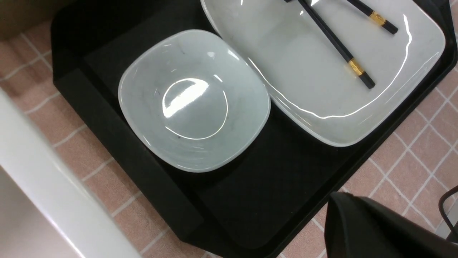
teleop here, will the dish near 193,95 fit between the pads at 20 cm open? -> Yes
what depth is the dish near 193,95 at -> I'd say 0.322 m.
